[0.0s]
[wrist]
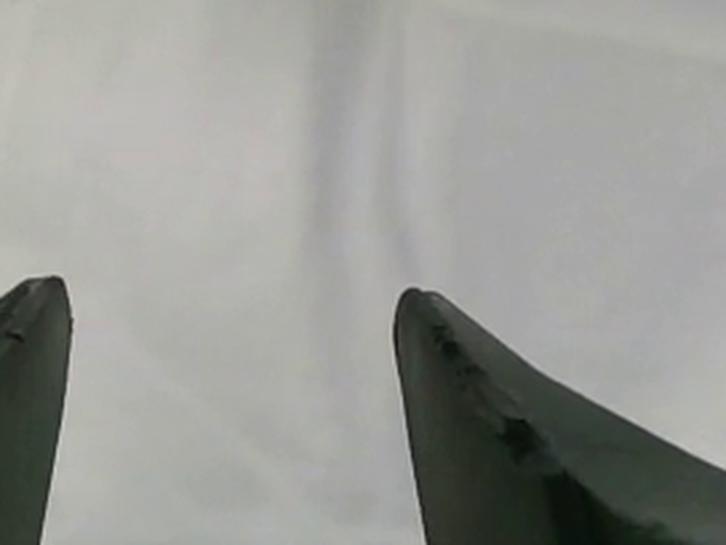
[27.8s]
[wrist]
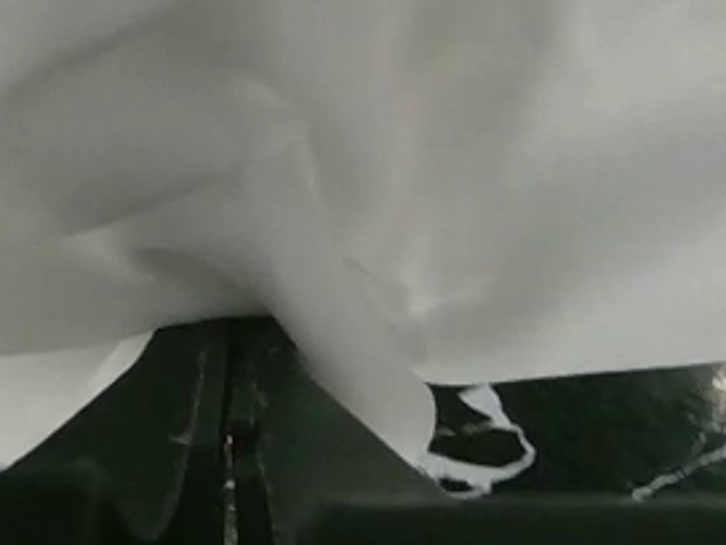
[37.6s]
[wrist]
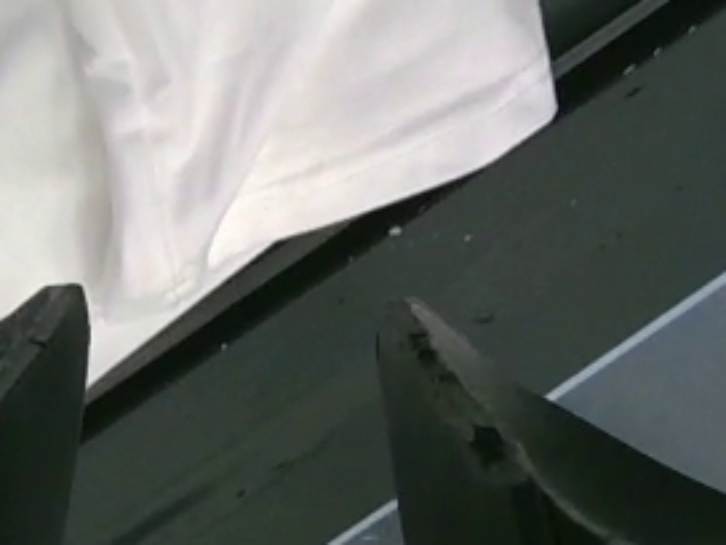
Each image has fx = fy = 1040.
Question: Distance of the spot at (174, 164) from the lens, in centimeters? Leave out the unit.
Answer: 23.4

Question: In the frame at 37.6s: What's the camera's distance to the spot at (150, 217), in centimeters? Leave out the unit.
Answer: 24.0

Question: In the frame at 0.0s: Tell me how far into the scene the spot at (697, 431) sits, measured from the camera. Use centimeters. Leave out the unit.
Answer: 28.3

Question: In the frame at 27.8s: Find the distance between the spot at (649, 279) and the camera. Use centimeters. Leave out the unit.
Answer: 13.4

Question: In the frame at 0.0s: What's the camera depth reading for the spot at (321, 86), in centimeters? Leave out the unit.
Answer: 21.9

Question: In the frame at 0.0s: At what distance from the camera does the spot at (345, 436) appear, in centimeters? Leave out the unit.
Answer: 27.7

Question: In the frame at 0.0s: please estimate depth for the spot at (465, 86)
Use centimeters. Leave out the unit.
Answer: 22.1

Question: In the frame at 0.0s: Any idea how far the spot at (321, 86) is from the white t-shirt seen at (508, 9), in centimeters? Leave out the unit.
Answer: 4.1

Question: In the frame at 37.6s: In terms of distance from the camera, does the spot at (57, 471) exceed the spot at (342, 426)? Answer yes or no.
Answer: no

